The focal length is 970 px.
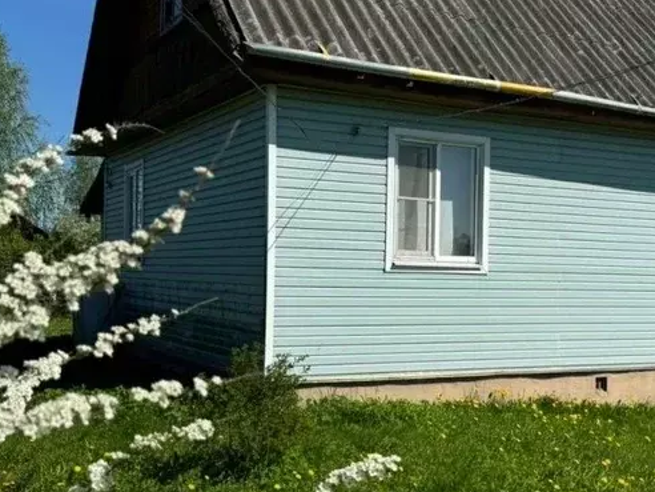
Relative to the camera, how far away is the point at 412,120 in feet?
35.5

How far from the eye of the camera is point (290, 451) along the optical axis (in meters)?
7.74

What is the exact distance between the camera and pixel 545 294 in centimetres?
1162

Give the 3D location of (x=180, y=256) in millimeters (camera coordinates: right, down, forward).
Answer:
(-1896, 144, 12996)

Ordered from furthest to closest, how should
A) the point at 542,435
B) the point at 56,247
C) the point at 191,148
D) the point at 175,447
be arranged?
the point at 191,148 > the point at 542,435 > the point at 175,447 > the point at 56,247

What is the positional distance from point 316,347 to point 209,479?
134 inches

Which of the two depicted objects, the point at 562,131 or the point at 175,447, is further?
the point at 562,131

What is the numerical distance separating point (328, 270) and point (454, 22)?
139 inches

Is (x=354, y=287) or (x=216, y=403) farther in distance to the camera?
(x=354, y=287)

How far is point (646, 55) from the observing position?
12.7 metres

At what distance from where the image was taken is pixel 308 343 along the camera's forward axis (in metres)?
10.3

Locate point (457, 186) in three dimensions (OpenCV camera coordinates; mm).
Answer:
(1515, -700, 11225)

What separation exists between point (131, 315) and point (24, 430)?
522 inches

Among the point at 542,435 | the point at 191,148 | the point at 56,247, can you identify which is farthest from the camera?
the point at 191,148

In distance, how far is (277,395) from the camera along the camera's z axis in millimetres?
7829

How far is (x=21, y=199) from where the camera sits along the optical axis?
201 cm

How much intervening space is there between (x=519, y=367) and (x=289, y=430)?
458 cm

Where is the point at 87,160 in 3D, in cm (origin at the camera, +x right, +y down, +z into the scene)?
(-754, -269, 3204)

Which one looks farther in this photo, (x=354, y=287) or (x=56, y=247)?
(x=354, y=287)

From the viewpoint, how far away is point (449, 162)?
11.2 meters

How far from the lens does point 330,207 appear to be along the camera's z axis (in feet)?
34.3

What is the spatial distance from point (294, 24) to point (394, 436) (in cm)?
441

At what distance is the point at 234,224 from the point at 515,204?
3287 mm
